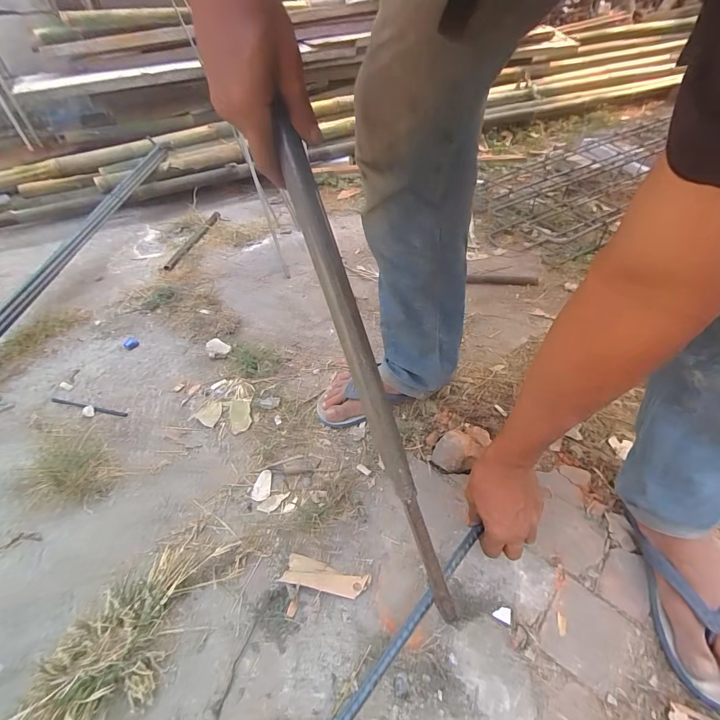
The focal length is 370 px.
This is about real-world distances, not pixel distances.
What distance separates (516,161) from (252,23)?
1658mm

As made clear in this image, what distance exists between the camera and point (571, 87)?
1980 mm

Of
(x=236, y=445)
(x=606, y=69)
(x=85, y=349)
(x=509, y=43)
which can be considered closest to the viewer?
(x=509, y=43)

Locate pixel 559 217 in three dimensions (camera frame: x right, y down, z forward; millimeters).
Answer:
(643, -461, 1179)

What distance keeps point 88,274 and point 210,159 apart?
0.673m

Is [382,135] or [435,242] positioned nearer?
[382,135]

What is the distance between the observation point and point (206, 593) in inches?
18.97

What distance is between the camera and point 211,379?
76.9 cm

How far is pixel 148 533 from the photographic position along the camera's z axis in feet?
1.783

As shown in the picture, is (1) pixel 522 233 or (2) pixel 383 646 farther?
(1) pixel 522 233

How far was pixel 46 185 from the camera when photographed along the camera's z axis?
1343mm

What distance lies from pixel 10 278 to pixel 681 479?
1654 mm

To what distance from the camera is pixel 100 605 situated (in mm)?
470

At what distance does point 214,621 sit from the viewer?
46.3cm

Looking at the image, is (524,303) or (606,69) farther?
(606,69)

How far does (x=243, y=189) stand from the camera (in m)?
1.499

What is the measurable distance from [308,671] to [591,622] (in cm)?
34.4

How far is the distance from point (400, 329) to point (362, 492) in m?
0.267

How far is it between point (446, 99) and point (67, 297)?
43.47 inches

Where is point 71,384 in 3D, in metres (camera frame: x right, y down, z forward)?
(-0.612, 0.051, 0.776)

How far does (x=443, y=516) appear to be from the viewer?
0.538 m

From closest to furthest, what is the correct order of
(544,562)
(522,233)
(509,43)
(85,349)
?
1. (509,43)
2. (544,562)
3. (85,349)
4. (522,233)

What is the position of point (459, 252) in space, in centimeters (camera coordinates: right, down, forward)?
(14.2, -15.4, 52.4)
